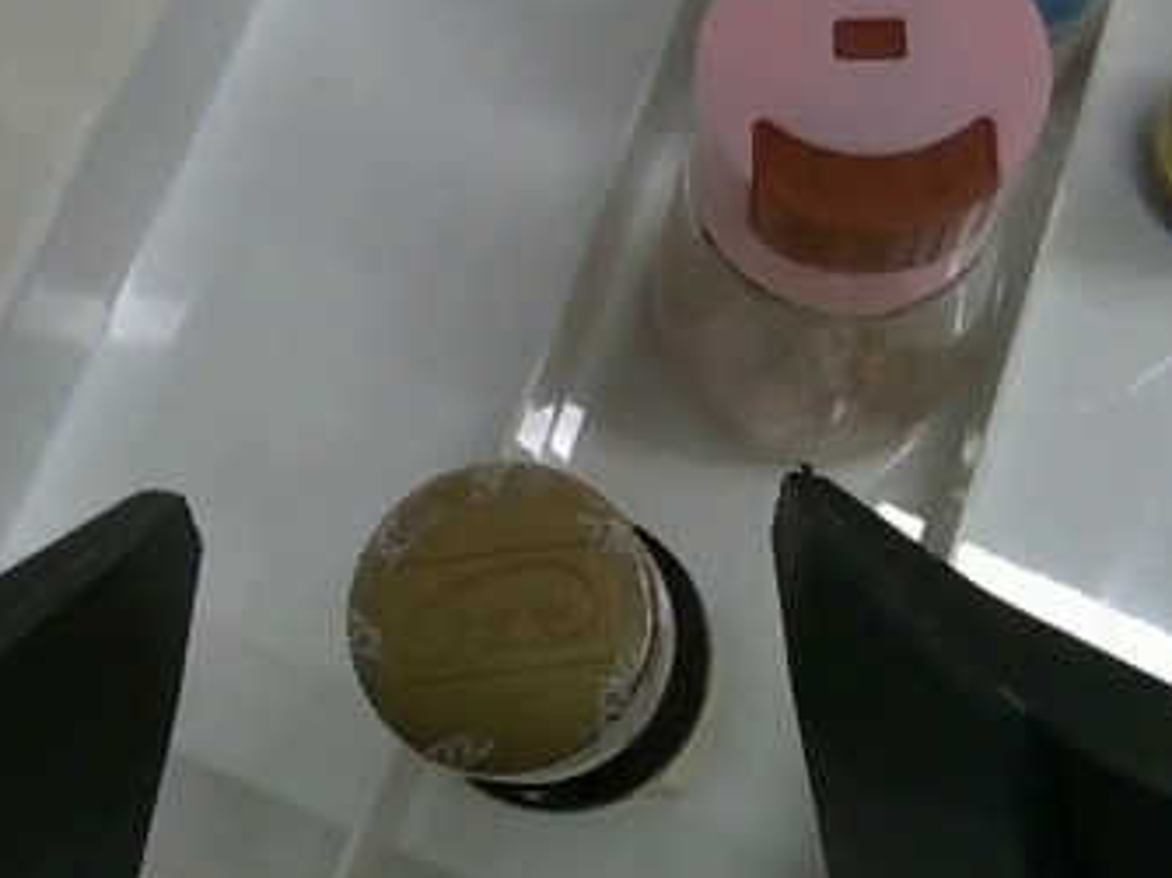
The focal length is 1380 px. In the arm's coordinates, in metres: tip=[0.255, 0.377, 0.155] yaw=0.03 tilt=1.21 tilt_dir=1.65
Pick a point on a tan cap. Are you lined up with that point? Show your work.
Tan cap: at (509, 606)
Where the gripper would land if lowered straight down: (602, 655)
Offset right in the image: about 0.008 m (as if seen from straight overhead; perspective puts the point's pixel left of the landing spot)
Offset up in the image: about -0.014 m (as if seen from straight overhead; perspective puts the point's pixel above the landing spot)
Image right, in the arm's axes = (cos(yaw), sin(yaw)) = (cos(0.03), sin(0.03)) = (1.000, 0.030)
Image up, in the arm's axes = (-sin(yaw), cos(yaw)) = (-0.030, 1.000)
Move = offset right * image right + offset up * image up = 0.008 * (1.000, 0.030) + (-0.014) * (-0.030, 1.000) = (0.008, -0.014) m
Goal = tip + move = (0.255, 0.377) + (0.008, -0.014) = (0.263, 0.363) m
Distance to move = sqrt(0.008^2 + (-0.014)^2) = 0.016 m
Lined up (within 0.02 m)? 0.016 < 0.02, so yes
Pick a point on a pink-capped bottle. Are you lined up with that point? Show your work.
Pink-capped bottle: at (876, 57)
Where the gripper would land if lowered straight down: (602, 655)
Offset right in the image: about 0.050 m
Offset up in the image: about 0.064 m
Image right, in the arm's axes = (cos(yaw), sin(yaw)) = (cos(0.03), sin(0.03)) = (1.000, 0.030)
Image up, in the arm's axes = (-sin(yaw), cos(yaw)) = (-0.030, 1.000)
Move = offset right * image right + offset up * image up = 0.050 * (1.000, 0.030) + 0.064 * (-0.030, 1.000) = (0.048, 0.066) m
Goal = tip + move = (0.255, 0.377) + (0.048, 0.066) = (0.303, 0.443) m
Distance to move = sqrt(0.048^2 + 0.066^2) = 0.082 m
Lined up (within 0.02 m)? 0.082 >= 0.02, so no
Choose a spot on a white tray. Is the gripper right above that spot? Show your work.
White tray: at (337, 260)
Where the gripper would land if lowered straight down: (602, 655)
Offset right in the image: about -0.054 m
Offset up in the image: about 0.086 m
Image right, in the arm's axes = (cos(yaw), sin(yaw)) = (cos(0.03), sin(0.03)) = (1.000, 0.030)
Image up, in the arm's axes = (-sin(yaw), cos(yaw)) = (-0.030, 1.000)
Move = offset right * image right + offset up * image up = -0.054 * (1.000, 0.030) + 0.086 * (-0.030, 1.000) = (-0.057, 0.084) m
Goal = tip + move = (0.255, 0.377) + (-0.057, 0.084) = (0.198, 0.461) m
Distance to move = sqrt((-0.057)^2 + 0.084^2) = 0.102 m
Lined up (within 0.02 m)? 0.102 >= 0.02, so no
